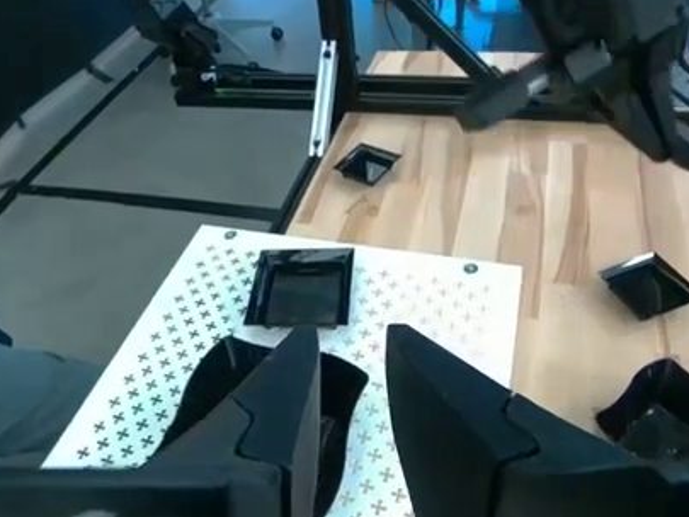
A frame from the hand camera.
Q: depth of point (116, 238)
[meters]
A: 2.06 m
Q: how far away is point (89, 73) from the camera in this shot
[meters]
A: 3.14 m
Q: Compute the depth of point (176, 124) in camera coordinates. [meters]
A: 2.64 m
Q: Compute the depth of point (621, 443) in camera coordinates. [meters]
A: 0.42 m
Q: What's the camera's distance to point (28, 128) (meters)?
A: 2.80 m
Q: What's the as-the-crow-flies distance from point (89, 73) to point (28, 128) (meters)?
A: 0.55 m
